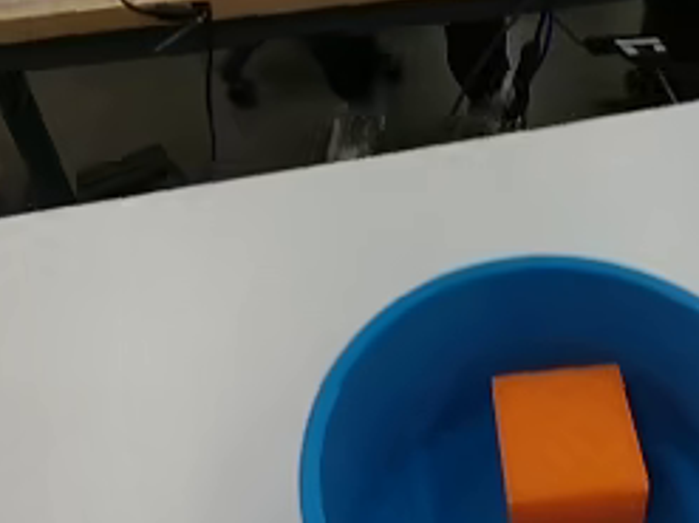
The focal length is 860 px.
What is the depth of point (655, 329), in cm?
32.1
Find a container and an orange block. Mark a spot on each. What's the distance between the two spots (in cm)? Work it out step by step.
Container: at (411, 411), depth ≈ 34.0 cm
Orange block: at (570, 442), depth ≈ 31.9 cm
Gap in the image plane ≈ 6.0 cm
Depth gap = 34.0 - 31.9 = 2.1 cm
Total distance = √(gap in the image plane² + depth gap²) = √(6.0² + 2.1²) = 6.4 cm
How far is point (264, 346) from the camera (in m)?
0.434
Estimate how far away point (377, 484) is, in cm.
32.7
